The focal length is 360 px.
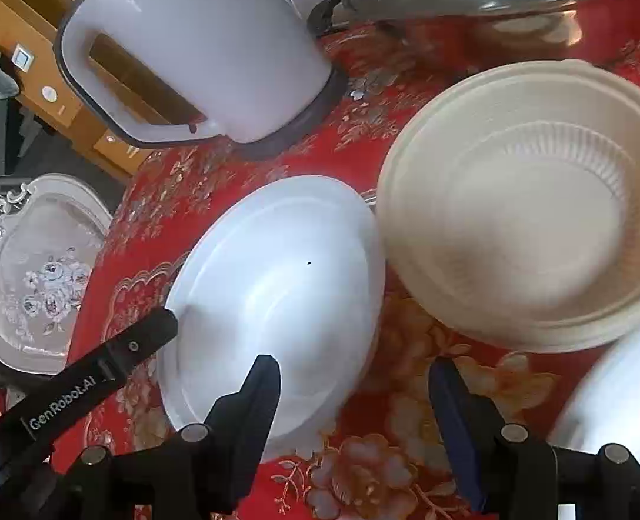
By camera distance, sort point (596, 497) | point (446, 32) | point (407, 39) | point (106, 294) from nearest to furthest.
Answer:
point (596, 497) < point (446, 32) < point (407, 39) < point (106, 294)

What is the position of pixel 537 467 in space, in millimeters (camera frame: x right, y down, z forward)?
(45, 44, 58)

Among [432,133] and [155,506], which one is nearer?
[155,506]

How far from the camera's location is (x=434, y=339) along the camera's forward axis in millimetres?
166

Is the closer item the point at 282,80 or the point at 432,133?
the point at 432,133

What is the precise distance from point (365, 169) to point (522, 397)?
0.591 feet

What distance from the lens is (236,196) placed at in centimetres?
33.6

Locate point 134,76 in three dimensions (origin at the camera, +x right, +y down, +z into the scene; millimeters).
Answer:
(-534, -514, 834)

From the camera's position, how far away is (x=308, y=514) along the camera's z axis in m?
0.158

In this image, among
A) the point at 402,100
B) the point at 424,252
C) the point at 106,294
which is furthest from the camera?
the point at 106,294

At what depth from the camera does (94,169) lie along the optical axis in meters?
1.135

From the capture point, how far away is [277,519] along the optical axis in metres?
0.166

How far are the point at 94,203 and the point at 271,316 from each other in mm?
721

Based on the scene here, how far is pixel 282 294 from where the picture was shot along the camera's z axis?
22.9 centimetres

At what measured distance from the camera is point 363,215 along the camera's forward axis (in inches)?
6.12

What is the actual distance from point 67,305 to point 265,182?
2.381ft

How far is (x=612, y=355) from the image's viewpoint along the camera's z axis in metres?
0.081

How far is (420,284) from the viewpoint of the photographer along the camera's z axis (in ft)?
0.432

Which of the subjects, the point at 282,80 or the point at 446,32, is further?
the point at 282,80

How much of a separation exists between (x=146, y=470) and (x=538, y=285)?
0.167 meters

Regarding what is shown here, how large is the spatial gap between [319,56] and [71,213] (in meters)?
0.704

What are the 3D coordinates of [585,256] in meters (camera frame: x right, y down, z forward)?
(0.123, -0.003, 0.137)

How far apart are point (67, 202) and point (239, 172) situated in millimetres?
602
